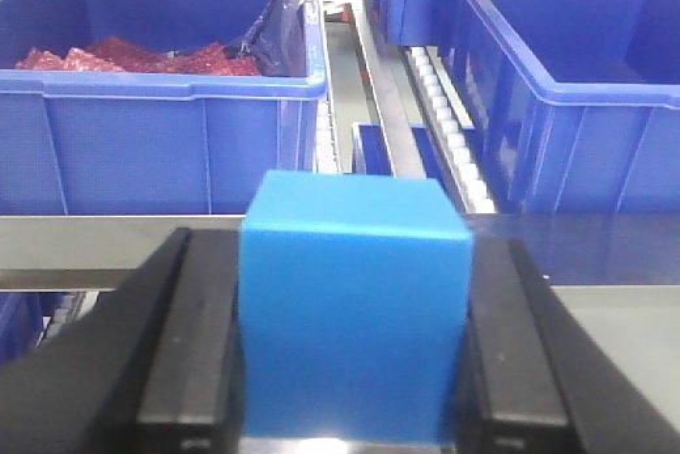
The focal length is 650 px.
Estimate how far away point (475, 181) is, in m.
0.75
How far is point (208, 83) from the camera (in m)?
0.55
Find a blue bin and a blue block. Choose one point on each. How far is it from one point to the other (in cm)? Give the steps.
Blue bin: at (651, 127), depth: about 61.5 cm
Blue block: at (355, 262), depth: about 9.2 cm
Difference across the image: about 29.9 cm
Depth difference = 61.5 - 9.2 = 52.3 cm
Straight-line distance = sqrt(difference across the image^2 + depth difference^2) = sqrt(29.9^2 + 52.3^2) = 60.2 cm
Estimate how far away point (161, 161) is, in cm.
59.7
